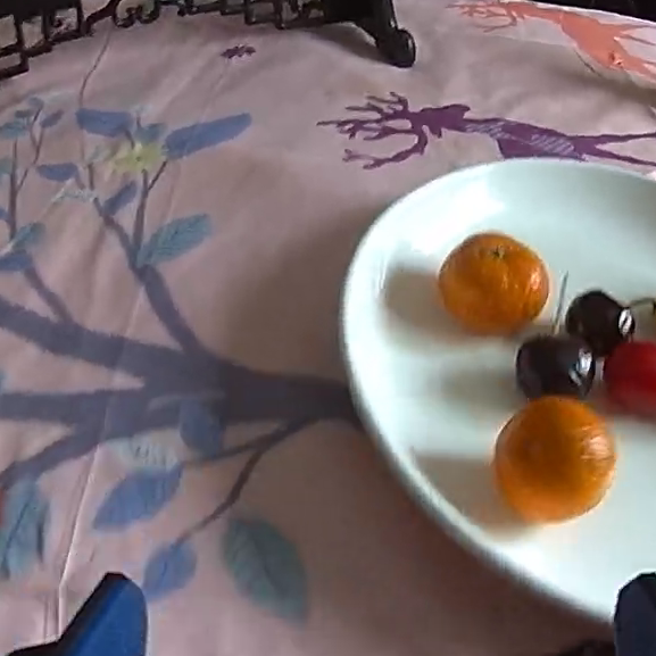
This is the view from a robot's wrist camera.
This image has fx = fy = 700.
1. With sorted(objs, key=lambda o: o.x), would the orange fruit located at <557, 453> appear after or before a detection at the image's centre column?
A: after
B: before
A
2. Which way, right or left, should you tell someone standing behind the camera and facing the same way to turn so the dark wrinkled fruit located at <550, 365> is straight ahead?
A: right
B: left
A
3. Scanning this photo from top to bottom, which of the orange fruit located at <557, 453> or the dark cherry located at <601, 320> do you reach last?
A: the orange fruit
B: the dark cherry
A
